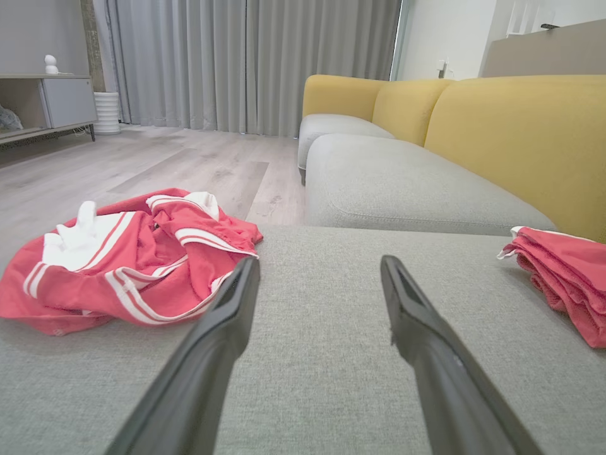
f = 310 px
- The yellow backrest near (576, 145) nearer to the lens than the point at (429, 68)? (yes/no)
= yes
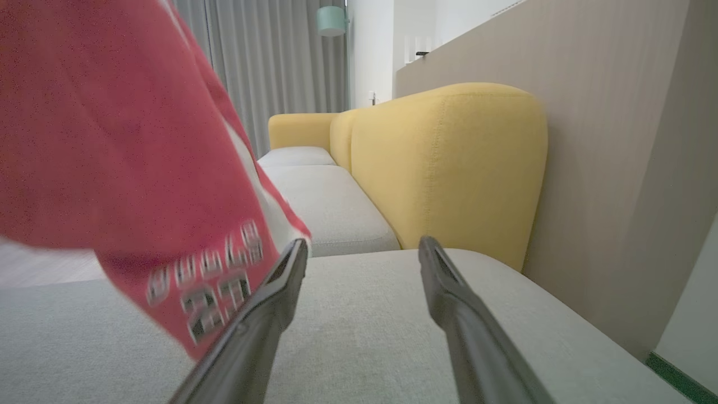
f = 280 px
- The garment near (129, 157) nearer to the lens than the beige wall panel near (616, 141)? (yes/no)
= yes
